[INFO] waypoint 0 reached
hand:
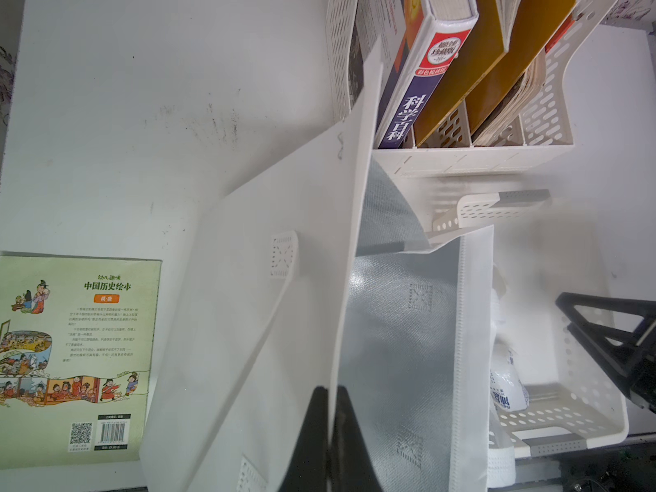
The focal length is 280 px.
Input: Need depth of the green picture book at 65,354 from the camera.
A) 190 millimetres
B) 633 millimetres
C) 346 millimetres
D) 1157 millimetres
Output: C
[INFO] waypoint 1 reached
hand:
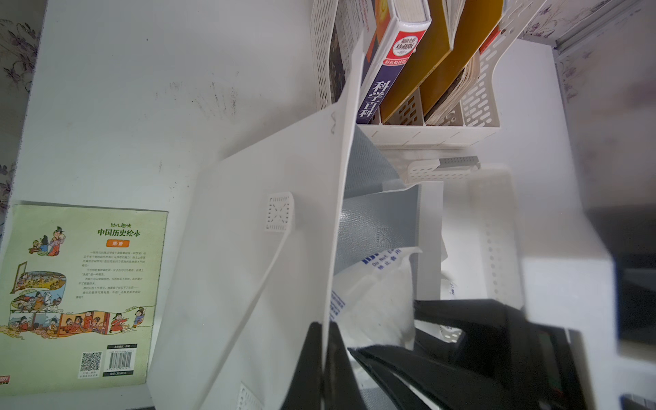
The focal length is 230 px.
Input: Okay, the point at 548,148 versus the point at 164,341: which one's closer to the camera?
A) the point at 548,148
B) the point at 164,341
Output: B
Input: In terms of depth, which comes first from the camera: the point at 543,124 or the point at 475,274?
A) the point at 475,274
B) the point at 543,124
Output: A
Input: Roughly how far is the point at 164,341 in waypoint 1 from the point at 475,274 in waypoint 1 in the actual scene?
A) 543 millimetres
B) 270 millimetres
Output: A
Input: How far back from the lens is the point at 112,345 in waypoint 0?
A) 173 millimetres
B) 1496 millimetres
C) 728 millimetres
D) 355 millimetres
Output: D
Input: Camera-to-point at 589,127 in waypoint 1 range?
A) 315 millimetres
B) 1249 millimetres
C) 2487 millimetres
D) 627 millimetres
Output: D
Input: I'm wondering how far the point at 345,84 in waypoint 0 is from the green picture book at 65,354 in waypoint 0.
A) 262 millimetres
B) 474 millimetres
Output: B
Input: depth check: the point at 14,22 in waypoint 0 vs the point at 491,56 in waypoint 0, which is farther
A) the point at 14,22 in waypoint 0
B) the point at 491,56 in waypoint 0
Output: A
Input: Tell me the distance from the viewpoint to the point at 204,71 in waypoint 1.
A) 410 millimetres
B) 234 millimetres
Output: A
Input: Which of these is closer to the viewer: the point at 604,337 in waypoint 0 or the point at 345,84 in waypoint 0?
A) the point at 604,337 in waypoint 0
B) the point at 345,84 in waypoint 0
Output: A
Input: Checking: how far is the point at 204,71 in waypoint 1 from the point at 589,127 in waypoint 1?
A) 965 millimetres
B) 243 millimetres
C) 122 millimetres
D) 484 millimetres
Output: A
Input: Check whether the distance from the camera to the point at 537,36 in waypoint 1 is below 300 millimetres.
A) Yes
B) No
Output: B
